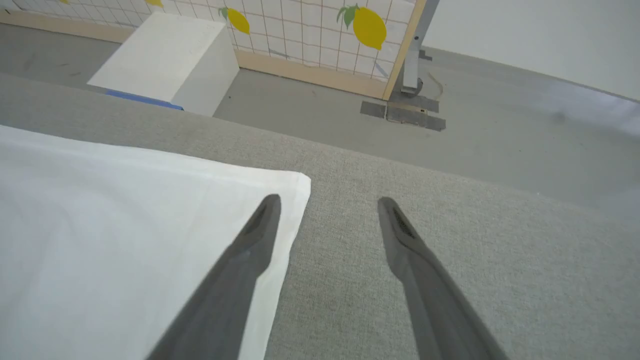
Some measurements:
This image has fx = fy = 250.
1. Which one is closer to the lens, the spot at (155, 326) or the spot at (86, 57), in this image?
The spot at (155, 326)
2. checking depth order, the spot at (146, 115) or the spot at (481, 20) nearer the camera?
The spot at (146, 115)
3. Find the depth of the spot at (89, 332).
Approximately 14.6 cm
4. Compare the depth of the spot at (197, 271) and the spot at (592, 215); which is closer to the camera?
The spot at (197, 271)
